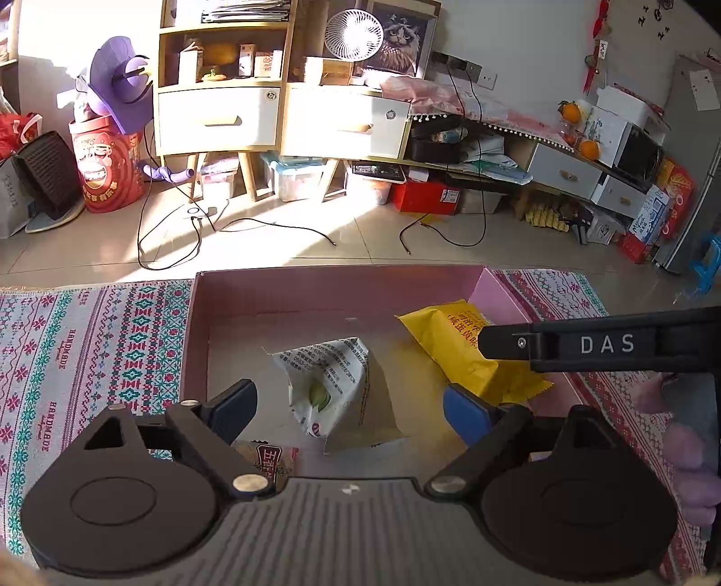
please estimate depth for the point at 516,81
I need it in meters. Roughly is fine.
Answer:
1.06 meters
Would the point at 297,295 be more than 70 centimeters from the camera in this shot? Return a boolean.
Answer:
false
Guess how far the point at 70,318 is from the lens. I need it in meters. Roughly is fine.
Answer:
0.22 meters
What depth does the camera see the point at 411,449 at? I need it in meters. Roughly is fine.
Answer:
0.20 meters
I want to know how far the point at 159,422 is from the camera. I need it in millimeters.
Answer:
87 millimeters
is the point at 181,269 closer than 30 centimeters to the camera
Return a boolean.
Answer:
false
